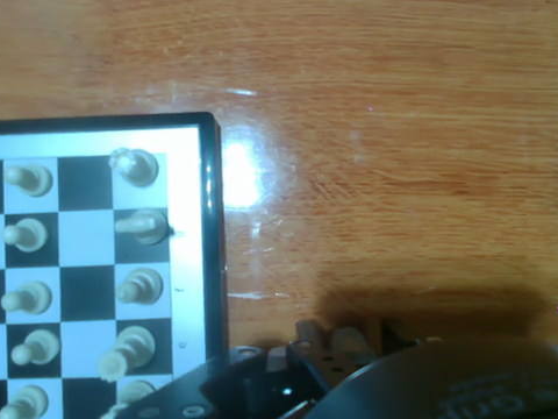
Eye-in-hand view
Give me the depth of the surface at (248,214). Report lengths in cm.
23.0 centimetres
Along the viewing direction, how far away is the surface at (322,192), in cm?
23.1 centimetres
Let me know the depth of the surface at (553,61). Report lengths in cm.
23.4 centimetres
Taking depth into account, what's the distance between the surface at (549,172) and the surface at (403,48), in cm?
8.2 centimetres
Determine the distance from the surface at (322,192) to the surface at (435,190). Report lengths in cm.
4.9 centimetres
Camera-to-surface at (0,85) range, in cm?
23.3 centimetres
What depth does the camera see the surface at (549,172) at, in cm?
23.2 centimetres
